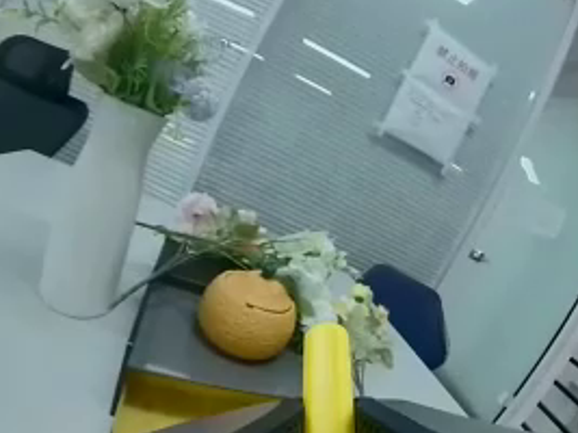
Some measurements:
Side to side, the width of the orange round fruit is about 9 centimeters.
